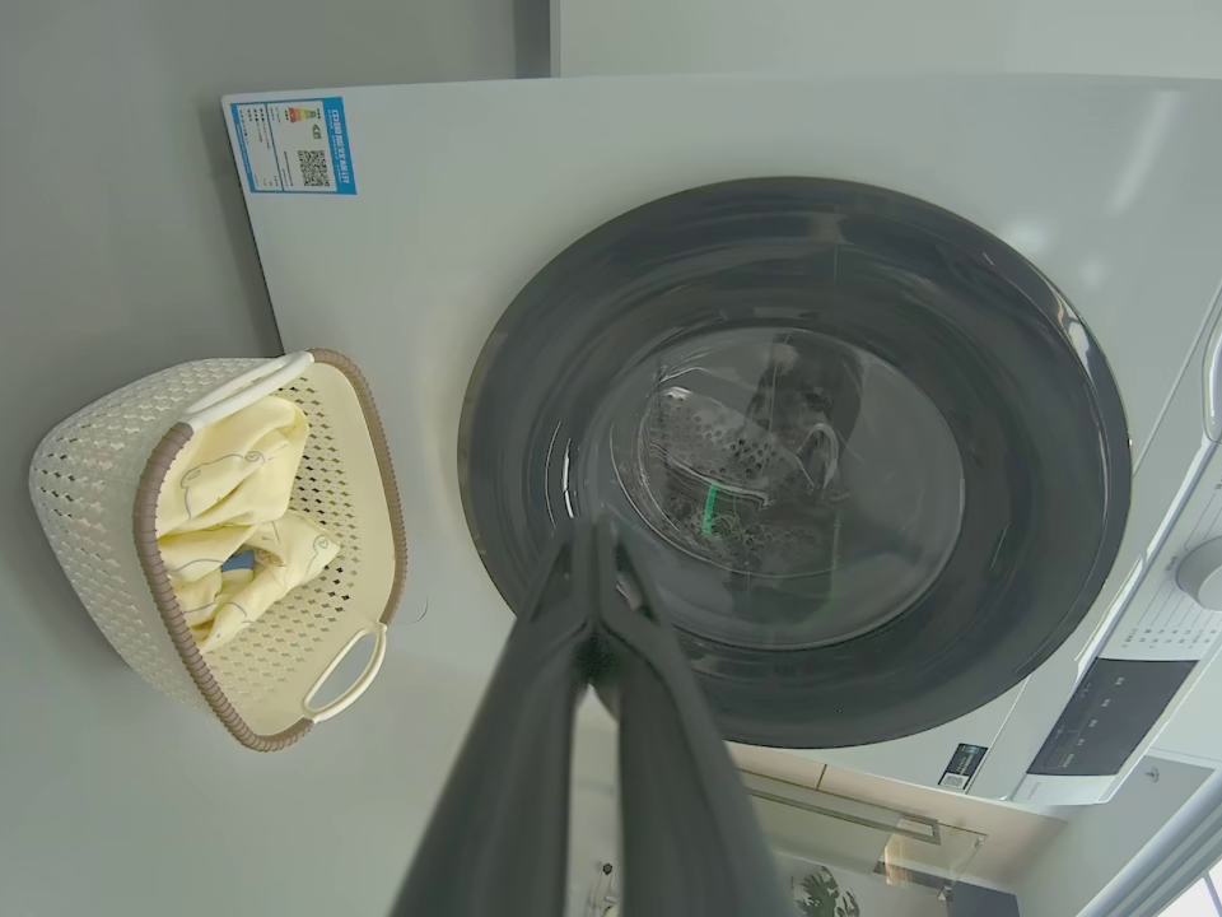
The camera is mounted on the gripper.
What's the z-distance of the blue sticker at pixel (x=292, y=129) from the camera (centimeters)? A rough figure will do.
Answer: 45 cm
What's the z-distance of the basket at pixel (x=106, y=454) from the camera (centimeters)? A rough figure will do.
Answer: 36 cm
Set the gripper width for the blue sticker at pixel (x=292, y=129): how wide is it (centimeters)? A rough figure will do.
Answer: 6 cm
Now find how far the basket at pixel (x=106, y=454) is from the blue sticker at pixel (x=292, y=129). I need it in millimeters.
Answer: 262 mm
